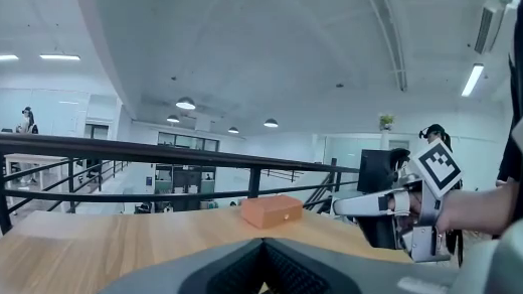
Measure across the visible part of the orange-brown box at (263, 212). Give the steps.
Real size ~ 28.0 cm
Endpoints: (240, 215), (302, 208)
Size in the image = sqrt((302 - 240)**2 + (215 - 208)**2) = 62 px
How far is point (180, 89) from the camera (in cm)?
475.3
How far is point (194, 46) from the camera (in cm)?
293.6
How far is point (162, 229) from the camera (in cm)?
42.0
